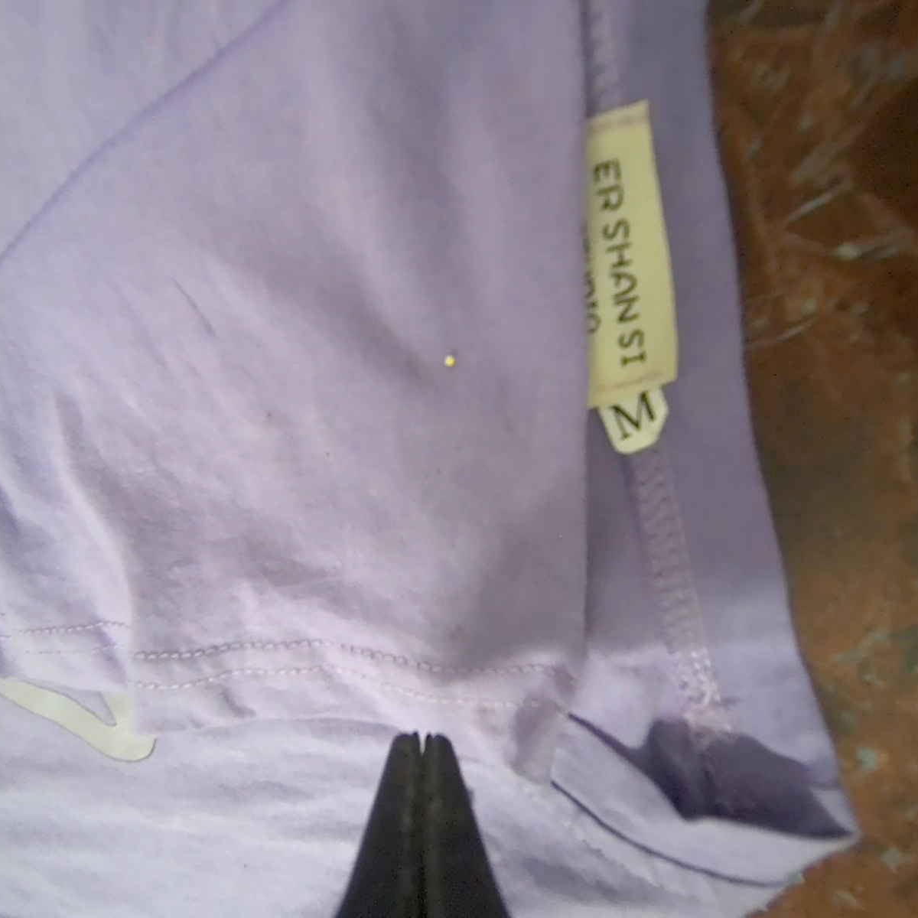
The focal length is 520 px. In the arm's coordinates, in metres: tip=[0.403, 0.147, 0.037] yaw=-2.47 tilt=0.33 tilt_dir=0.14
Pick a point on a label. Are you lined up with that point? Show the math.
Label: pixel (629, 275)
Where the gripper would land: (433, 687)
Gap right in the picture ≈ 0.030 m
Gap up in the picture ≈ 0.078 m
Picture right, in the arm's axes = (cos(yaw), sin(yaw)) = (cos(-2.47), sin(-2.47)) = (-0.783, -0.622)
Picture up, in the arm's axes = (-sin(yaw), cos(yaw)) = (0.622, -0.783)
Move = gap right · picture right + gap up · picture up = 0.030 · (-0.783, -0.622) + 0.078 · (0.622, -0.783) = (0.025, -0.080) m
Target = tip + move = (0.403, 0.147) + (0.025, -0.080) = (0.428, 0.067) m
Distance to move = √(0.025² + (-0.080)²) = 0.084 m
Lined up (within 0.02 m)? 0.084 ≥ 0.02, so no
